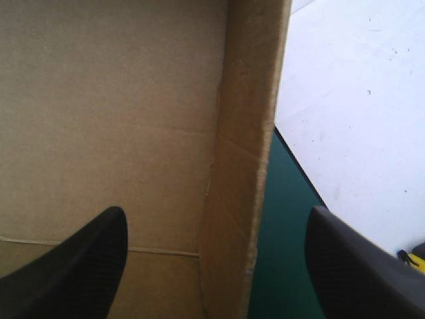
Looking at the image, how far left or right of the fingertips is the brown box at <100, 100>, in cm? Left: 6.9 cm
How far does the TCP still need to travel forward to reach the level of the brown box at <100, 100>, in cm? 9.2 cm
